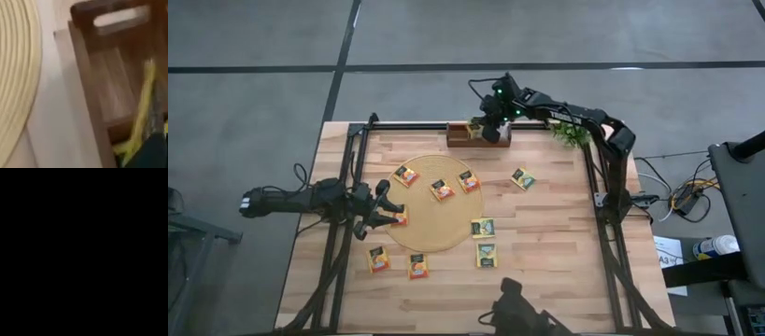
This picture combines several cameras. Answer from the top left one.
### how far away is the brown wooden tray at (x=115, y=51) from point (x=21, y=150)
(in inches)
About 4 inches apart.

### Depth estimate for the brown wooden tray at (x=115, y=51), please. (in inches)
Estimated at 10 inches.

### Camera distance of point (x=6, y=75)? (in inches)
Estimated at 11 inches.

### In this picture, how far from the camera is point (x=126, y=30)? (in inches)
Estimated at 10 inches.

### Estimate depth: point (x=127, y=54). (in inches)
It's 10 inches away.

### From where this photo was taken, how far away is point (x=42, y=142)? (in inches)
It's 10 inches away.

